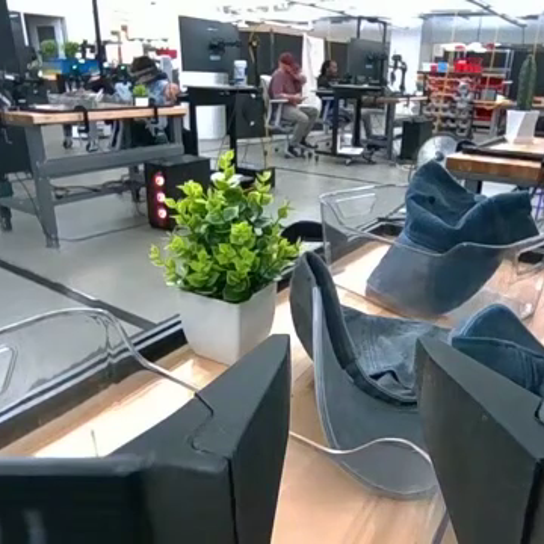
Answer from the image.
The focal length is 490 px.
If the photo were rotated a quarter turn clockwise, would the grey cloth at (437, 266) end up nearer the bottom or top?
Answer: bottom
Say the grey cloth at (437, 266) is blown rightward. Does it drift toward the edge or the middle of the image?
Answer: the edge
